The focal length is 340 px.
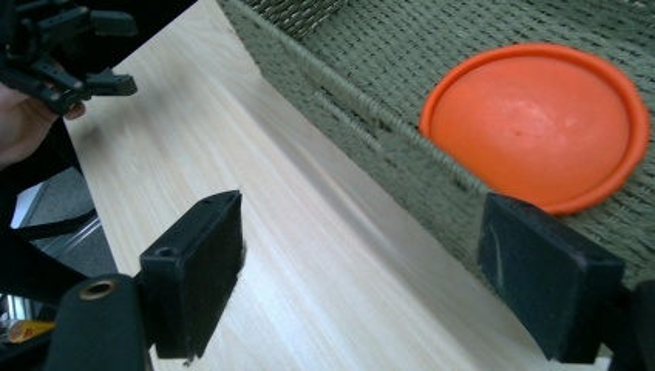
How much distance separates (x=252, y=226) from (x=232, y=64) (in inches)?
9.03

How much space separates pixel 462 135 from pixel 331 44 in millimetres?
193

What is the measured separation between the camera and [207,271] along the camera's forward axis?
7.5 centimetres

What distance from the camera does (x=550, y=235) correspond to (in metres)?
0.07

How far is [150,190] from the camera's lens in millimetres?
377

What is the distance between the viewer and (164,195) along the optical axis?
367 millimetres

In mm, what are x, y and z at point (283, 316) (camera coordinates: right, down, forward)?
(-35, 105, 270)

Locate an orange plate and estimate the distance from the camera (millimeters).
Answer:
(533, 122), 251 millimeters

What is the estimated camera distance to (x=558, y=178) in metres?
0.23

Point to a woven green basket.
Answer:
(371, 132)

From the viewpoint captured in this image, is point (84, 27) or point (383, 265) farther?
point (84, 27)

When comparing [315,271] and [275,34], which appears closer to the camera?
[275,34]

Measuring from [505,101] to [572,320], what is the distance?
9.39 inches

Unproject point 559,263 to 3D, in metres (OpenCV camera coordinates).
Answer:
(0.048, 0.016, 0.069)

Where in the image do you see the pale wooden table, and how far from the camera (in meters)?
(255, 232), 0.310 meters

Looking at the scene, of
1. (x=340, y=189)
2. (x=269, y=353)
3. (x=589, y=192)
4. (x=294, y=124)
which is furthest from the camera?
(x=294, y=124)

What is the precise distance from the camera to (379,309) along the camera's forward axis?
24.9 cm

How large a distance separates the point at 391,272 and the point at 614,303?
0.653 ft

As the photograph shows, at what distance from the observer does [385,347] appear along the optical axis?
237 millimetres

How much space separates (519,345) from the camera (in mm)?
213
